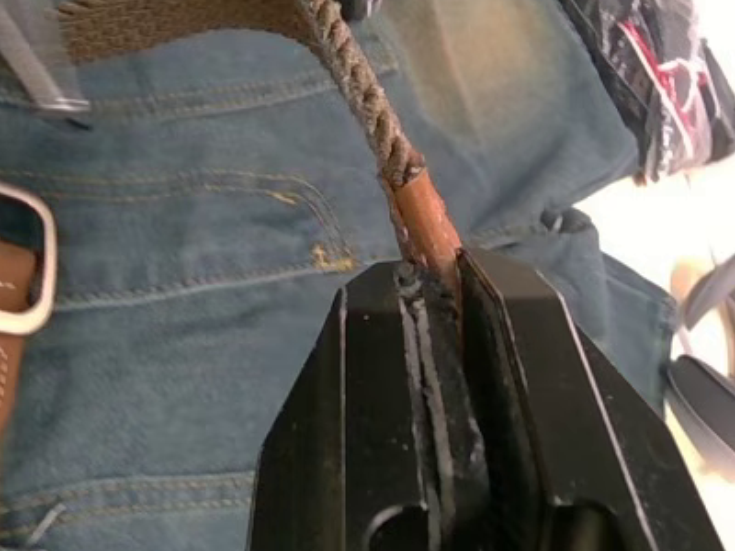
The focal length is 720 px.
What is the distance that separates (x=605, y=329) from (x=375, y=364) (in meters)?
0.35

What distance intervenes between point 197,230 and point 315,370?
0.19 m

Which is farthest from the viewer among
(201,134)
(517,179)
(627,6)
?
(627,6)

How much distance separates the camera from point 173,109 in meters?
0.26

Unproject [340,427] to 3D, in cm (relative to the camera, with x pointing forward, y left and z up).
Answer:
(6.1, 0.2, -1.3)

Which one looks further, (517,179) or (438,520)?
(517,179)

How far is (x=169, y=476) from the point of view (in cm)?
22.7

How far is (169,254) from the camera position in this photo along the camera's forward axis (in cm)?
24.2

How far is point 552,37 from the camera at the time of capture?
18.58 inches

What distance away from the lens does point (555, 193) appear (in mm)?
399

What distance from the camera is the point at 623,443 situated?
2.43 inches

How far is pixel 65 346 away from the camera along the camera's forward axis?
213mm

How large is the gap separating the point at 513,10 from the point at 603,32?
0.09 m

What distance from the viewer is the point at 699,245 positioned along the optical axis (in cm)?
56.0

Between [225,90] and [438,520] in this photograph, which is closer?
[438,520]

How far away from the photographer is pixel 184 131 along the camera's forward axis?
0.26 m

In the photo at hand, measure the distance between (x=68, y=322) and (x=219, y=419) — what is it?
0.193 ft

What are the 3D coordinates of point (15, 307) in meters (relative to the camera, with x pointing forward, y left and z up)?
(0.190, 0.091, -0.008)

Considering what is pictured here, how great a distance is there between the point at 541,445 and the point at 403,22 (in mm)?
348

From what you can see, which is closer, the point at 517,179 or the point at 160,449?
the point at 160,449

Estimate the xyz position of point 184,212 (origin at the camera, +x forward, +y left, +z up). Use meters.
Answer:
(0.250, 0.063, 0.022)

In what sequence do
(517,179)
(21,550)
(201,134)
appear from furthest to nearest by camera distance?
(517,179)
(201,134)
(21,550)

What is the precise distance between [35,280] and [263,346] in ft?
0.28
